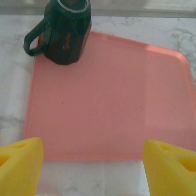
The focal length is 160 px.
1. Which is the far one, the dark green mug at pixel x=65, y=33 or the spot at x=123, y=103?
the spot at x=123, y=103
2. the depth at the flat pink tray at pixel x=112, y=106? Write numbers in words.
thirteen inches
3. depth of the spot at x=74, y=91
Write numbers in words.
twelve inches
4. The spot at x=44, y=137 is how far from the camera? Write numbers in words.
ten inches
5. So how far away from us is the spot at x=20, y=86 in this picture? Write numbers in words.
eleven inches
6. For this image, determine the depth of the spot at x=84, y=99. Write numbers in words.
twelve inches
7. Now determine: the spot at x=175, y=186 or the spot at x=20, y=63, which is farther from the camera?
the spot at x=20, y=63
